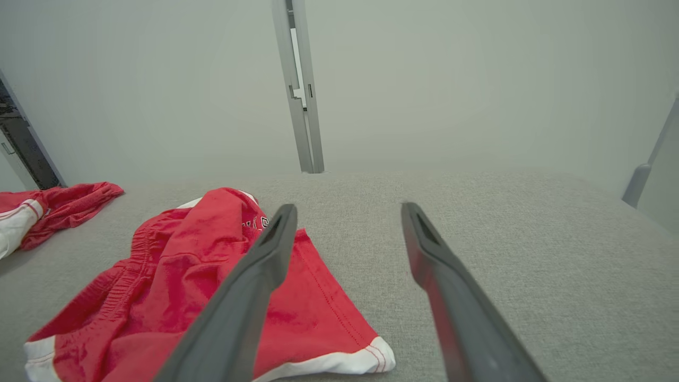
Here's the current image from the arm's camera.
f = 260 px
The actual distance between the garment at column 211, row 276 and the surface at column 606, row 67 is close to 93cm.
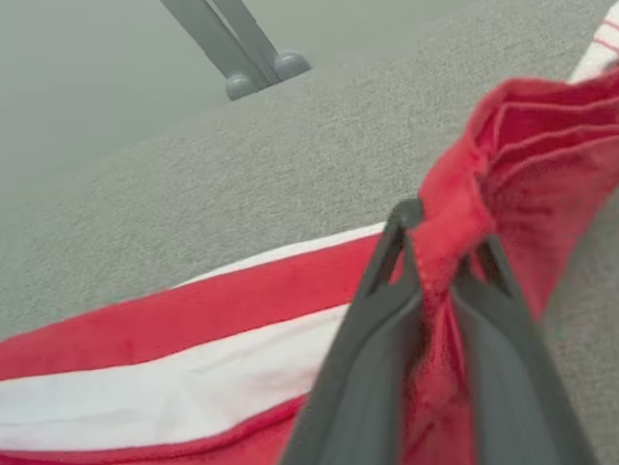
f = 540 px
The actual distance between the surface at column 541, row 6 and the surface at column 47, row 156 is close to 72cm.
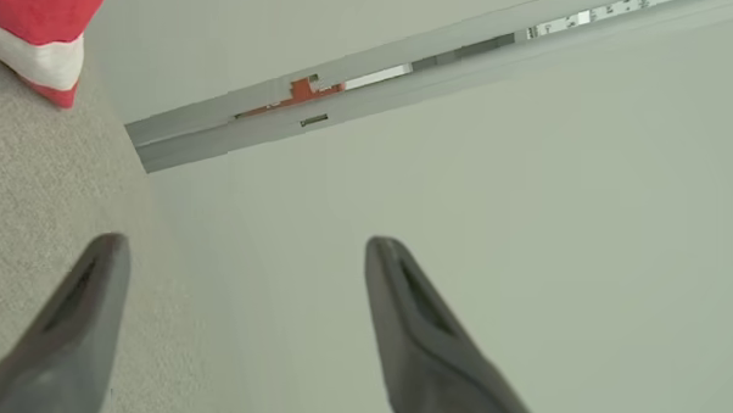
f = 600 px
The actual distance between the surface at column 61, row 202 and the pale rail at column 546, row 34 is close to 61cm.
